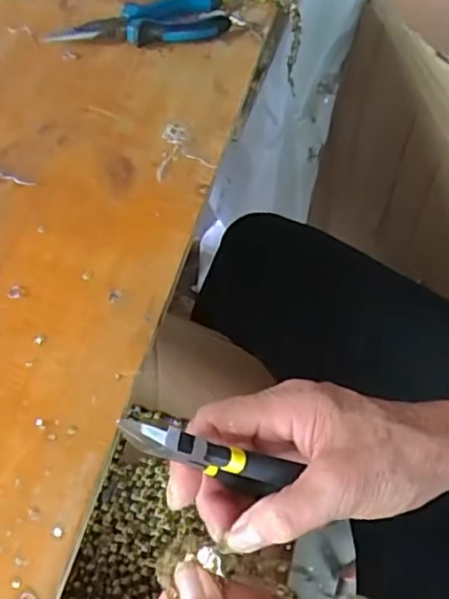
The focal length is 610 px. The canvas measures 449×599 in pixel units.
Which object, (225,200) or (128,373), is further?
(225,200)

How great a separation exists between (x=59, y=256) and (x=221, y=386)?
1.484 ft

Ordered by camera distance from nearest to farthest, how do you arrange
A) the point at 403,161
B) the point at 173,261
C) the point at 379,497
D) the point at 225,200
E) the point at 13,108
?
the point at 379,497, the point at 173,261, the point at 13,108, the point at 403,161, the point at 225,200

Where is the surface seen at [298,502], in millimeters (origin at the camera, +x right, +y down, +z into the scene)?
(31, 84, 261)

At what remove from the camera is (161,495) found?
0.879 m

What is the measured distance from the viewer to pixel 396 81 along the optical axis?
26.77 inches

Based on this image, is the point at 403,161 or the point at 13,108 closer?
the point at 13,108

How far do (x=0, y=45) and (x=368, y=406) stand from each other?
430 millimetres

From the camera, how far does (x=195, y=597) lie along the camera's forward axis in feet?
0.853

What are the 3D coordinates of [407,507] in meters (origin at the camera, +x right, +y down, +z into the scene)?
(0.078, 0.088, 0.269)

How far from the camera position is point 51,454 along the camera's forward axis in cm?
33.8

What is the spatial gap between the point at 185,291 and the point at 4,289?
673 mm

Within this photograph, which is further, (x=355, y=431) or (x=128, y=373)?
(x=128, y=373)

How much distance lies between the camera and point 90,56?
50.4 centimetres

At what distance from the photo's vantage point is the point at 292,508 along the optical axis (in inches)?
10.25

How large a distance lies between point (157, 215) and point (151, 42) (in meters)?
0.179

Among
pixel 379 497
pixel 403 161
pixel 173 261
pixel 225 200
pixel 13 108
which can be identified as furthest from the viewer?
pixel 225 200

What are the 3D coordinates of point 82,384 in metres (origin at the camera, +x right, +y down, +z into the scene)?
(-0.084, 0.050, 0.360)

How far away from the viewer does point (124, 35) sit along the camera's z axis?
50.5 cm

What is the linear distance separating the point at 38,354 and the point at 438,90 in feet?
1.579

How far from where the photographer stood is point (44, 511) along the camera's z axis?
32.3 centimetres

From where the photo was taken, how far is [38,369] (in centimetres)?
36.3

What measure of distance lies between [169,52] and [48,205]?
0.605 feet
